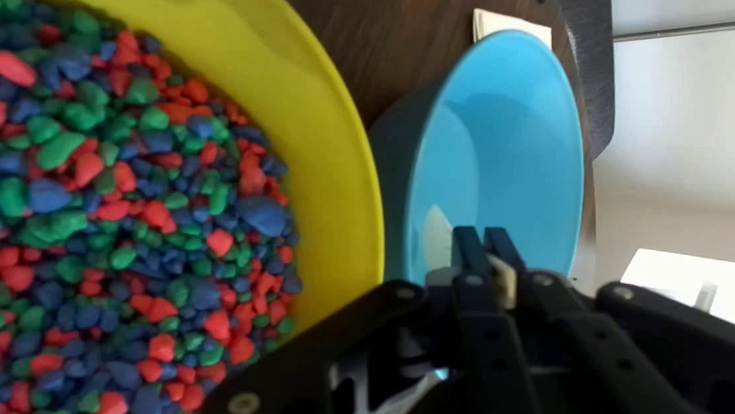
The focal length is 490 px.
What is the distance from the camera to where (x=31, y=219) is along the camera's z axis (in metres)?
0.12

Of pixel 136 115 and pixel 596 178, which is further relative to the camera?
pixel 596 178

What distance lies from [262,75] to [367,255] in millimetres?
65

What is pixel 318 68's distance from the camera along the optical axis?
137 millimetres

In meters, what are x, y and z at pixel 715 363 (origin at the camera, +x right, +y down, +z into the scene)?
(0.071, 0.032, 0.097)

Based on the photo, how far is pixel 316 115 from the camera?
14.8 centimetres

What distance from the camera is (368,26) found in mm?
240

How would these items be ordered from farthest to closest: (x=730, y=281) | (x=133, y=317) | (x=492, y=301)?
(x=730, y=281), (x=133, y=317), (x=492, y=301)

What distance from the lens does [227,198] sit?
0.477 ft

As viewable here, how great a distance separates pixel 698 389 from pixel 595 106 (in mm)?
1375

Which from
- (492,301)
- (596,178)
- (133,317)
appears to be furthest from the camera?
(596,178)

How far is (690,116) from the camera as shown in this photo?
54.56 inches

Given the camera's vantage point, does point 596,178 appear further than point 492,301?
Yes

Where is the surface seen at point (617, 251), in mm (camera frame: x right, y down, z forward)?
(769, 136, 1466)

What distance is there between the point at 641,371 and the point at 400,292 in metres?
0.05

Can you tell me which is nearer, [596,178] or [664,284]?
[664,284]

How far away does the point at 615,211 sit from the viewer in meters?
1.59

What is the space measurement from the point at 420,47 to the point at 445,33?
26 millimetres

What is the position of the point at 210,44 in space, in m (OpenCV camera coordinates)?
(-0.042, -0.044, 0.134)

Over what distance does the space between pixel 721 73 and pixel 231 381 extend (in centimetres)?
162.6

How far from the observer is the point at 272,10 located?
4.92 inches

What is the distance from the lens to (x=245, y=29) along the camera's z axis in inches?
5.12

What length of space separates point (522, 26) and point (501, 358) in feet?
1.04
